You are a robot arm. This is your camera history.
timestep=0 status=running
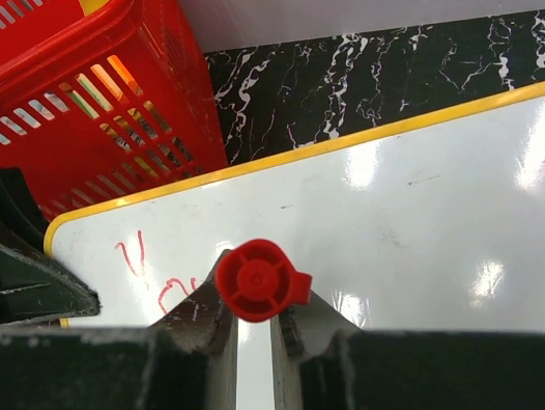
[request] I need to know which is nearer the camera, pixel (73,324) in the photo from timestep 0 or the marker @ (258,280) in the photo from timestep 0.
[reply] In the comparison between pixel (73,324) in the photo from timestep 0 and the marker @ (258,280) in the photo from timestep 0, the closer to the camera is the marker @ (258,280) in the photo from timestep 0.
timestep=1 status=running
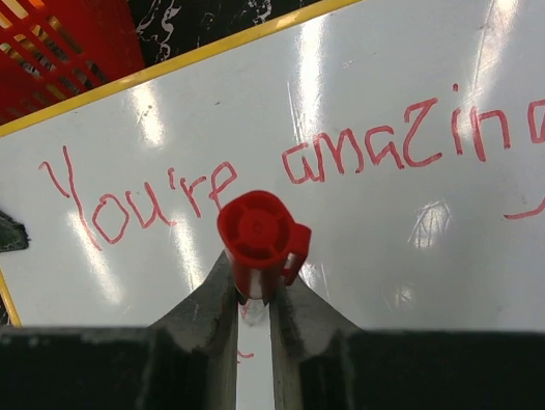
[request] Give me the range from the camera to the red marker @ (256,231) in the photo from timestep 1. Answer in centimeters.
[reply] The distance between the lens and the red marker @ (256,231) in the photo from timestep 1 is 7.1 cm.
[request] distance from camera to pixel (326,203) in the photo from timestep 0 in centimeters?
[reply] Relative to the camera, pixel (326,203) in the photo from timestep 0 sits at a depth of 21.0 cm.
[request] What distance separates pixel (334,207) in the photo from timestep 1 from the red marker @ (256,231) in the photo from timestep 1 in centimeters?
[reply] The segment joining pixel (334,207) in the photo from timestep 1 and the red marker @ (256,231) in the photo from timestep 1 has a length of 13.3 cm.
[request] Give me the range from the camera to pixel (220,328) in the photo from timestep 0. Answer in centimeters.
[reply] Measured from the camera, pixel (220,328) in the photo from timestep 0 is 8.0 cm away.
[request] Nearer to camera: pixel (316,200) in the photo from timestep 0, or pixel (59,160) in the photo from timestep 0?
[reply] Comparing pixel (316,200) in the photo from timestep 0 and pixel (59,160) in the photo from timestep 0, the smaller distance from the camera belongs to pixel (316,200) in the photo from timestep 0.
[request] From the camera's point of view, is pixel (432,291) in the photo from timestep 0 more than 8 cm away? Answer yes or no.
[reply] yes
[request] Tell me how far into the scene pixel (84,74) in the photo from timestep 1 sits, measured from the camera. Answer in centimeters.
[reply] From where the picture was taken, pixel (84,74) in the photo from timestep 1 is about 37.3 cm away.
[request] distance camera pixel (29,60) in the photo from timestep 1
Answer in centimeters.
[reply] Looking through the camera, pixel (29,60) in the photo from timestep 1 is about 33.8 cm away.
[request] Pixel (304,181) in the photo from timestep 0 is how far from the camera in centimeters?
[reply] Pixel (304,181) in the photo from timestep 0 sits 21.5 cm from the camera.
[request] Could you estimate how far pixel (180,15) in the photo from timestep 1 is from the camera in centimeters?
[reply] The scene depth at pixel (180,15) in the photo from timestep 1 is 53.2 cm.
